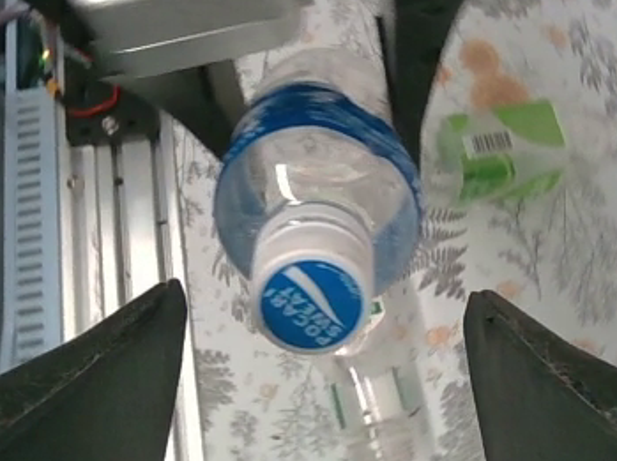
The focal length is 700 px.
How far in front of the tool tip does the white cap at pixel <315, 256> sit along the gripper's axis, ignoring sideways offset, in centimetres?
1.4 centimetres from the fingertips.
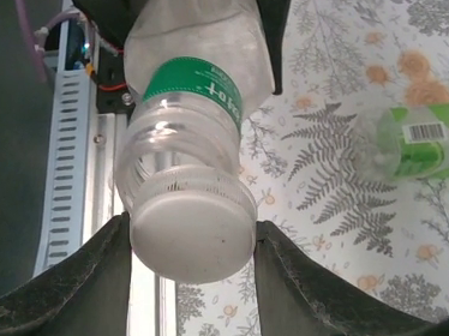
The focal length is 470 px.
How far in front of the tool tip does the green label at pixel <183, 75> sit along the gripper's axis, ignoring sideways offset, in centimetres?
5.5 centimetres from the fingertips.
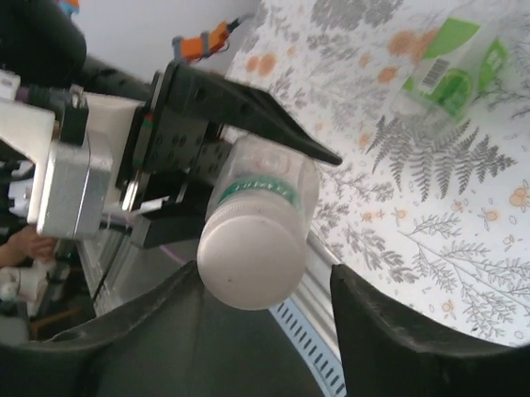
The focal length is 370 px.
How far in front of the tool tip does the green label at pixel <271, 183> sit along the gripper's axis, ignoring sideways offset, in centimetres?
4.5 centimetres from the fingertips.
